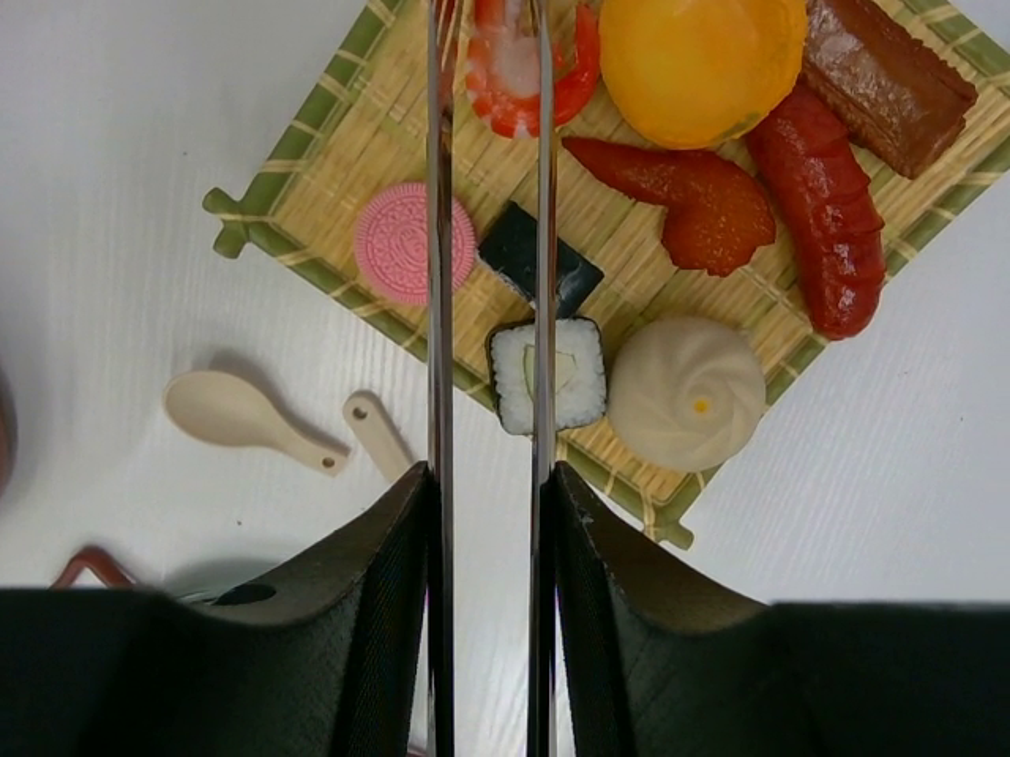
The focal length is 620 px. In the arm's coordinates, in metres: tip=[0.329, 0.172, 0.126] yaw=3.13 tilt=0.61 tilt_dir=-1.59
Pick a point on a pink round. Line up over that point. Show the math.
Pink round: at (390, 237)
Going straight down, the gripper lands at: (490, 381)
Offset right in the picture ≈ -0.037 m
Offset up in the picture ≈ 0.051 m
Picture right, in the arm's axes = (cos(yaw), sin(yaw)) = (cos(3.13), sin(3.13)) = (-1.000, 0.012)
Picture up, in the arm's axes = (-sin(yaw), cos(yaw)) = (-0.012, -1.000)
Move = offset right * picture right + offset up * picture up = -0.037 * (-1.000, 0.012) + 0.051 * (-0.012, -1.000) = (0.036, -0.051) m
New position = tip + move = (0.329, 0.172) + (0.036, -0.051) = (0.365, 0.121) m
Distance to move = sqrt(0.036^2 + (-0.051)^2) = 0.062 m
Already lined up (within 0.02 m)? 0.062 >= 0.02, so no
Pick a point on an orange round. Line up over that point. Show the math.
Orange round: at (696, 70)
Going straight down, the gripper lands at: (490, 381)
Offset right in the picture ≈ 0.065 m
Offset up in the picture ≈ 0.105 m
Picture right, in the arm's axes = (cos(yaw), sin(yaw)) = (cos(3.13), sin(3.13)) = (-1.000, 0.012)
Picture up, in the arm's axes = (-sin(yaw), cos(yaw)) = (-0.012, -1.000)
Move = offset right * picture right + offset up * picture up = 0.065 * (-1.000, 0.012) + 0.105 * (-0.012, -1.000) = (-0.066, -0.104) m
New position = tip + move = (0.329, 0.172) + (-0.066, -0.104) = (0.263, 0.068) m
Distance to move = sqrt((-0.066)^2 + (-0.104)^2) = 0.123 m
Already lined up (within 0.02 m)? 0.123 >= 0.02, so no
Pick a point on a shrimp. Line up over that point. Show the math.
Shrimp: at (502, 70)
Going straight down, the gripper lands at: (490, 381)
Offset right in the picture ≈ 0.004 m
Offset up in the picture ≈ 0.106 m
Picture right, in the arm's axes = (cos(yaw), sin(yaw)) = (cos(3.13), sin(3.13)) = (-1.000, 0.012)
Picture up, in the arm's axes = (-sin(yaw), cos(yaw)) = (-0.012, -1.000)
Move = offset right * picture right + offset up * picture up = 0.004 * (-1.000, 0.012) + 0.106 * (-0.012, -1.000) = (-0.005, -0.106) m
New position = tip + move = (0.329, 0.172) + (-0.005, -0.106) = (0.324, 0.066) m
Distance to move = sqrt((-0.005)^2 + (-0.106)^2) = 0.106 m
Already lined up (within 0.02 m)? 0.106 >= 0.02, so no
